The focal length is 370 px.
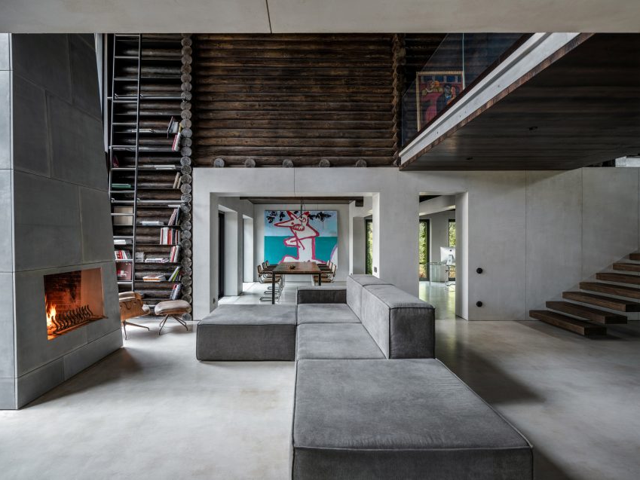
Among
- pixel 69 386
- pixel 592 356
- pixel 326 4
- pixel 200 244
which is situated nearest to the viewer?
pixel 326 4

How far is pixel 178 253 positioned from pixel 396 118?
4400 mm

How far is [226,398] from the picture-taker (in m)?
3.10

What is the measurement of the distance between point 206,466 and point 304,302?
3.05 meters

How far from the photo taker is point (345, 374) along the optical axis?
2487mm

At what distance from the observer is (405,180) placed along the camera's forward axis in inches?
249

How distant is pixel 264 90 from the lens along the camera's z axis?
6331 mm

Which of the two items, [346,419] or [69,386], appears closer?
[346,419]

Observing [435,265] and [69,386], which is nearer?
[69,386]

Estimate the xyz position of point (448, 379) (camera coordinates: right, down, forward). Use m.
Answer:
(0.86, 0.93, 2.43)

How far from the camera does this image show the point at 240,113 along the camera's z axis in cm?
637

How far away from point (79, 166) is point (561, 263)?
7.20m

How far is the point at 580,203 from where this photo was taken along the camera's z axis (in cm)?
626

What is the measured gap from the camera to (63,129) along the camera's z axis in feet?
11.7

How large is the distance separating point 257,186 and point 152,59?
2.72 meters

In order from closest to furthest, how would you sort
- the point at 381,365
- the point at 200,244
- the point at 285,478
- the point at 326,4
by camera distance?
the point at 326,4, the point at 285,478, the point at 381,365, the point at 200,244

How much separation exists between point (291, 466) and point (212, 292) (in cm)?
502

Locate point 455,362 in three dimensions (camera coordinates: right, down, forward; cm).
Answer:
(152, 137, 410)

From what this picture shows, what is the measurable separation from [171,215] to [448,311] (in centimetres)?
543

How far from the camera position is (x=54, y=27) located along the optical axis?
75.0 inches

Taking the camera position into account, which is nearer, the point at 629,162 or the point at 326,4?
the point at 326,4

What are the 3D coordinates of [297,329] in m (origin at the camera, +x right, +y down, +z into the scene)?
(-0.24, 0.96, 3.91)

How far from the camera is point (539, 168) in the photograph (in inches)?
239
